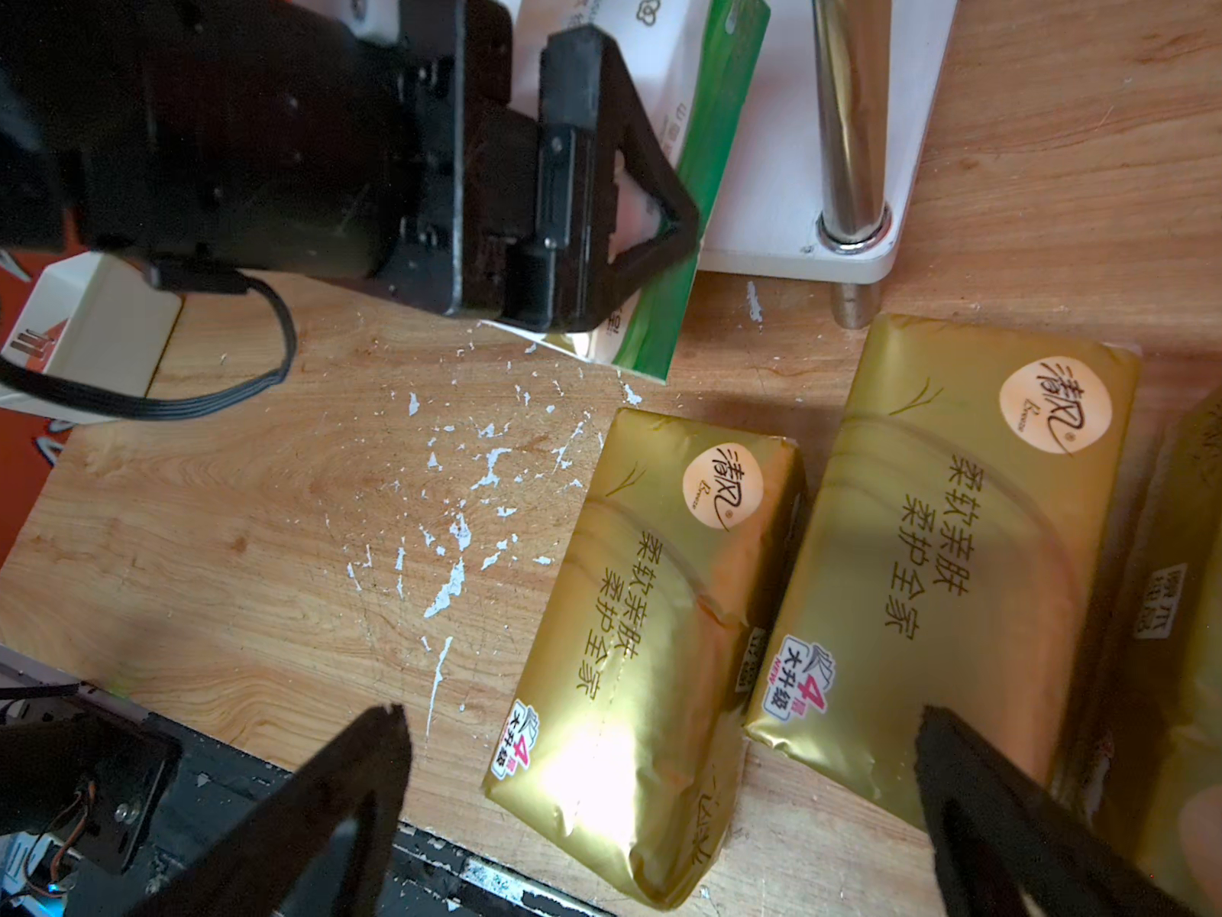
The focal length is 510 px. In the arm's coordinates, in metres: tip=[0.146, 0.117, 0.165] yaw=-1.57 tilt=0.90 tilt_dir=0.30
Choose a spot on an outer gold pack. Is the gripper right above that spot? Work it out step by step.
Outer gold pack: at (619, 753)
Where the gripper would land: (758, 709)
Gap right in the image ≈ -0.047 m
Gap up in the image ≈ -0.014 m
Image right, in the arm's axes = (cos(yaw), sin(yaw)) = (cos(-1.57), sin(-1.57)) = (0.001, -1.000)
Image up, in the arm's axes = (-sin(yaw), cos(yaw)) = (1.000, 0.001)
Move = gap right * image right + gap up * image up = -0.047 * (0.001, -1.000) + (-0.014) * (1.000, 0.001) = (-0.014, 0.047) m
Goal = tip + move = (0.146, 0.117) + (-0.014, 0.047) = (0.132, 0.164) m
Distance to move = sqrt((-0.014)^2 + 0.047^2) = 0.049 m
Lined up (within 0.02 m)? 0.049 >= 0.02, so no
